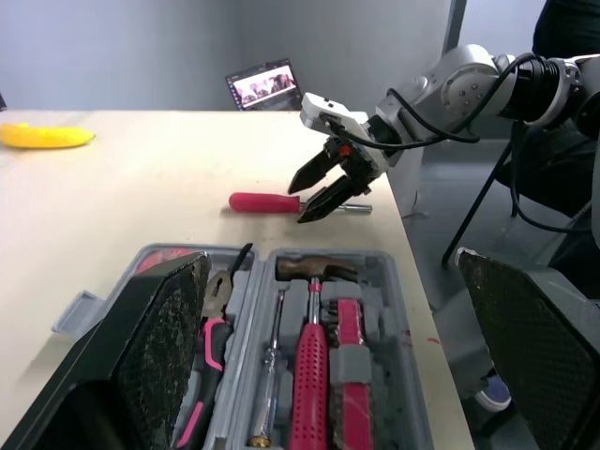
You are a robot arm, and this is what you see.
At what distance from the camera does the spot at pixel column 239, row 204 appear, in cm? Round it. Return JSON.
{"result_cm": 44}
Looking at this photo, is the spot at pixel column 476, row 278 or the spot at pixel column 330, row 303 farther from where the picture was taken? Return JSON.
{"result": "spot at pixel column 330, row 303"}
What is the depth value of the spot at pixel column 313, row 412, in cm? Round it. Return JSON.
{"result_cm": 23}
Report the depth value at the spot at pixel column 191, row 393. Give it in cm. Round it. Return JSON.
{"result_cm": 25}
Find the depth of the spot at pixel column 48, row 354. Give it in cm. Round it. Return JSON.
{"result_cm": 28}
